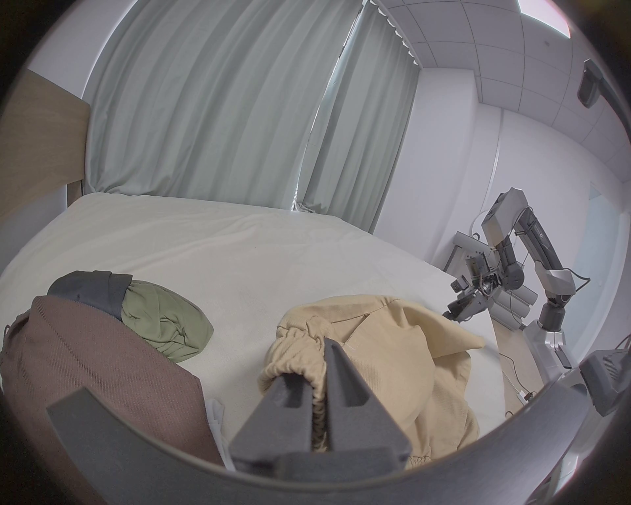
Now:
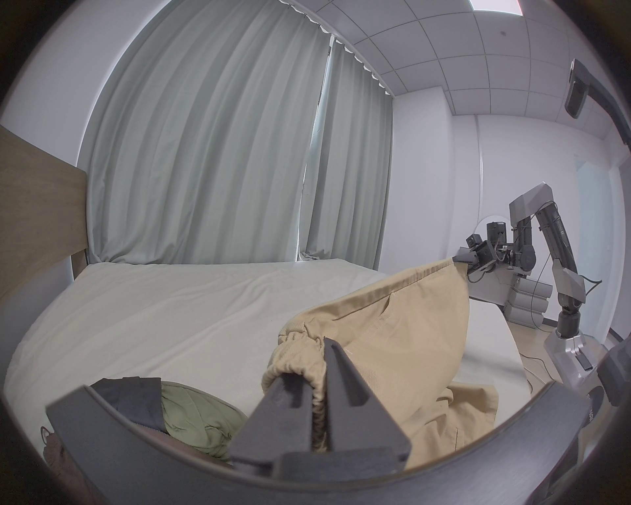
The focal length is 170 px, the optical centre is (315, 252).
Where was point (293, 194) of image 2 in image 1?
[298, 141]
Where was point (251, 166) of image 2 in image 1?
[259, 106]
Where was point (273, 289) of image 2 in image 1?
[263, 226]
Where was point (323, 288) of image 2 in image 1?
[313, 234]
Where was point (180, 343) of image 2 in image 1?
[160, 253]
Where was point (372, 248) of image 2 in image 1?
[370, 214]
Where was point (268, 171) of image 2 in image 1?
[275, 114]
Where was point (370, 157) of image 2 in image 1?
[385, 121]
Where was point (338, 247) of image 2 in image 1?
[336, 204]
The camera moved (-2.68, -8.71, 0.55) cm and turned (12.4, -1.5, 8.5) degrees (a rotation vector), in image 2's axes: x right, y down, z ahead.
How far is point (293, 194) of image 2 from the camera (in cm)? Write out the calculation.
Match in image 1: (298, 141)
Lens distortion: too large to triangulate
Depth by eye ~ 127.3 cm
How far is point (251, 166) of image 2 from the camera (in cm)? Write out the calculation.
Match in image 1: (259, 106)
Lens distortion: too large to triangulate
Depth by eye ~ 100.8 cm
